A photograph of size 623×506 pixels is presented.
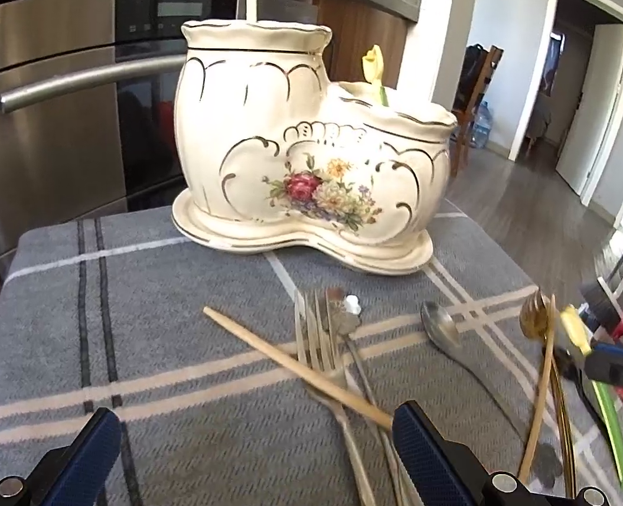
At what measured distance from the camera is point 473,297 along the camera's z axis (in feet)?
0.844

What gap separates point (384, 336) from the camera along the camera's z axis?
208 mm

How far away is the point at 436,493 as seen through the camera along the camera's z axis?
74 millimetres

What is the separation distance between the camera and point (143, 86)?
0.385 m

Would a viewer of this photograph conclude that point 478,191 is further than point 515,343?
Yes

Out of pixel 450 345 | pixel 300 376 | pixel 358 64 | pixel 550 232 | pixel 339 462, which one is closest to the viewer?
pixel 339 462

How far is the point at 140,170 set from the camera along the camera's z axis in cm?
44.9

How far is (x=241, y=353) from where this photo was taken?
178 mm

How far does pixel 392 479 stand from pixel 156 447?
106mm

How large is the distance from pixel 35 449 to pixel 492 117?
3698 millimetres

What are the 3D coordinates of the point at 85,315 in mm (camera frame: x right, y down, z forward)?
(-127, 32, 176)

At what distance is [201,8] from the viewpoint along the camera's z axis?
39.1 cm

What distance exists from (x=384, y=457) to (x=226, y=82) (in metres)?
0.194

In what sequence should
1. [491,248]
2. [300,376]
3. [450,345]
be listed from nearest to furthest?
1. [300,376]
2. [450,345]
3. [491,248]

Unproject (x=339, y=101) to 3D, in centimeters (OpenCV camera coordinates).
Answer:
(1.7, -8.2, 18.6)

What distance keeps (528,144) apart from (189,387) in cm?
464.3

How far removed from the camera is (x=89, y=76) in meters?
0.284

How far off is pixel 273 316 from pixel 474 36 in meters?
3.592

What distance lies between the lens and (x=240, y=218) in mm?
217

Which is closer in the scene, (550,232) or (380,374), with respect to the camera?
(380,374)

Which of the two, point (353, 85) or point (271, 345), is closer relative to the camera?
point (271, 345)

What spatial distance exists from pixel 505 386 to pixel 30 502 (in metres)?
0.234

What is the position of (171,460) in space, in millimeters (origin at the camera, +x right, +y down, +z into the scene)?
(-56, 85, 124)
